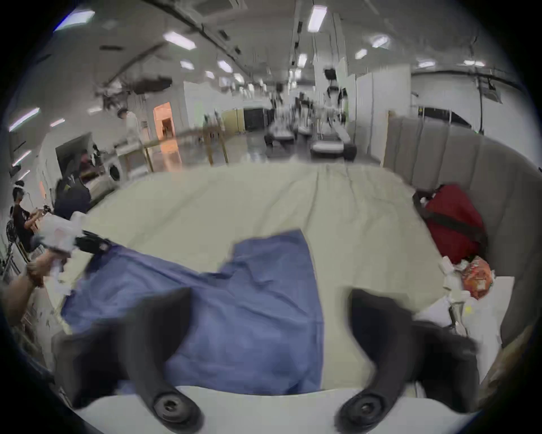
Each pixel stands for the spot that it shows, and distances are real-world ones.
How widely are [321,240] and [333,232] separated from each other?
0.044m

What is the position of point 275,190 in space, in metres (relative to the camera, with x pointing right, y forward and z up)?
(0.018, 0.583, 0.097)

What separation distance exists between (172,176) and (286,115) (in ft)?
10.572

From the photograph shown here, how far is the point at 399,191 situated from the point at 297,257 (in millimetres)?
562

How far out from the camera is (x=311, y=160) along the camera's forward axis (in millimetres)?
2475

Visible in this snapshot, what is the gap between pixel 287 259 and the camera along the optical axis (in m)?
0.303

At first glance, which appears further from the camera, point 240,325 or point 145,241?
point 145,241

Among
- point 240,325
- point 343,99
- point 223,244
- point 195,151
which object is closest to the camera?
point 240,325

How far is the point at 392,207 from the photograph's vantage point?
0.441 m

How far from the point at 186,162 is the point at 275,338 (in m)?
4.340

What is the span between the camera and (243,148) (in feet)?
12.897

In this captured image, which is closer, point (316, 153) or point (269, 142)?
point (316, 153)

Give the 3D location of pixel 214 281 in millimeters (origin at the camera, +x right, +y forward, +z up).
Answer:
(-107, 274, -122)

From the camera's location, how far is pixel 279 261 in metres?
0.301

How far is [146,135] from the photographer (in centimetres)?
534.0

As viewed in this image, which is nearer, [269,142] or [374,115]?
[374,115]

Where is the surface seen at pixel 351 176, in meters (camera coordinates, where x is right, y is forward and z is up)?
(0.380, 0.677, 0.191)

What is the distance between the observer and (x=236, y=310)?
22.5 centimetres

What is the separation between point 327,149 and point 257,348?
232.6 centimetres

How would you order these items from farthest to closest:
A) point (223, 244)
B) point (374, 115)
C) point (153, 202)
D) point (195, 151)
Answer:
point (195, 151), point (374, 115), point (153, 202), point (223, 244)

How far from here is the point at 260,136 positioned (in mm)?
5681

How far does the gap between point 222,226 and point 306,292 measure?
279mm

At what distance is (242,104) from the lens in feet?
21.018
